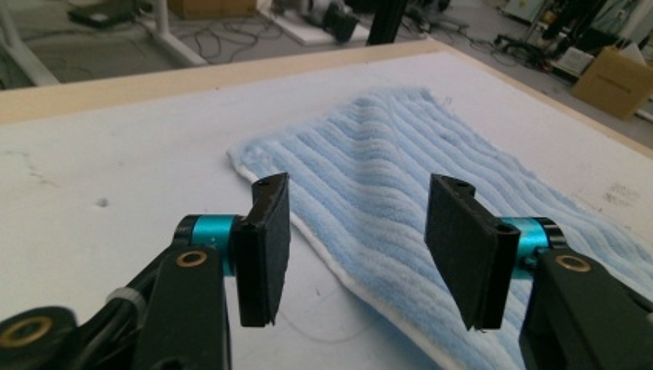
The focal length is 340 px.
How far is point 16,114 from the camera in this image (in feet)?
0.738

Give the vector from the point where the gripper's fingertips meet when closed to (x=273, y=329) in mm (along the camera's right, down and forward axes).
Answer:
(-34, 59, 40)

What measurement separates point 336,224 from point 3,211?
0.174 metres

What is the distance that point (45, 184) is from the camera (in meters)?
0.184

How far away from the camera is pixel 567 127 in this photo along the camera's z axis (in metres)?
0.414

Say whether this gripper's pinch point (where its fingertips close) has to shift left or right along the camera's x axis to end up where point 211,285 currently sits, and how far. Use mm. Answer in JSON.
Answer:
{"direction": "left", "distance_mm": 30}

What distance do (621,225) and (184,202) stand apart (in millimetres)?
343

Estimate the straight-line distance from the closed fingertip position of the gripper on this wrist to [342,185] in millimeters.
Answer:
125

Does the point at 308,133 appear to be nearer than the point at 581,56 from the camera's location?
Yes

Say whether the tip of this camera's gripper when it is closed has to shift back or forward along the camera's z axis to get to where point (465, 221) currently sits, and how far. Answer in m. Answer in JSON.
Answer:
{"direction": "back", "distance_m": 0.030}

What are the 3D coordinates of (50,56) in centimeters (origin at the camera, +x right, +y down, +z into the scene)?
(-119.1, -55.3, 142.7)

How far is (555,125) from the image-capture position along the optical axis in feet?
1.338

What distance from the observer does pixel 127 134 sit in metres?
0.227

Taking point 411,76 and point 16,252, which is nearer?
point 16,252

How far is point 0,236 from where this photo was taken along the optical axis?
157 mm

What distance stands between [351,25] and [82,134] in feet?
7.394

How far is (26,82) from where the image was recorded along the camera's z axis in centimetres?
123.0

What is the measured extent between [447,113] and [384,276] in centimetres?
23.5

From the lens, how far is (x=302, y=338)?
6.05 inches

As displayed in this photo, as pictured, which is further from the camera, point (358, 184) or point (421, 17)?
point (421, 17)

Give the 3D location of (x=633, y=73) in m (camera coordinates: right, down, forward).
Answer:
(2.101, -0.764, 2.276)

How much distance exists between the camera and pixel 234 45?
1918 millimetres

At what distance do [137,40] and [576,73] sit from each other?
126.02 inches

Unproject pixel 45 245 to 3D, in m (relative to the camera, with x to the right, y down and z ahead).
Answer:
(-0.135, 0.029, 0.158)

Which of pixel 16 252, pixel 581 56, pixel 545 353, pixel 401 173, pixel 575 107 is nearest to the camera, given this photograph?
pixel 545 353

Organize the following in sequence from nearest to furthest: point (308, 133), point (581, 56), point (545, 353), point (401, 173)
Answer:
point (545, 353)
point (401, 173)
point (308, 133)
point (581, 56)

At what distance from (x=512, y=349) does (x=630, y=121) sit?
3147 millimetres
